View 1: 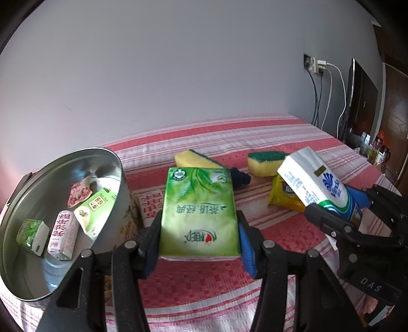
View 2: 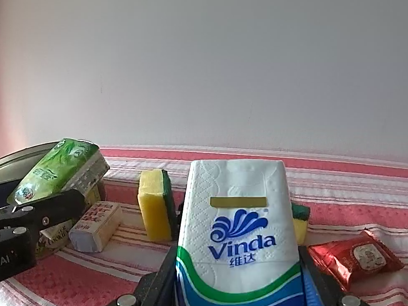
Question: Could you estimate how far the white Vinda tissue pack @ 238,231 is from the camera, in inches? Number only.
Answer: 4.3

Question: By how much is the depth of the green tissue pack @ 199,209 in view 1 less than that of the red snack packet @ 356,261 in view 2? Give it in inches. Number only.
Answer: 2.4

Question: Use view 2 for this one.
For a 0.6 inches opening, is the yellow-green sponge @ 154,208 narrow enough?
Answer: no

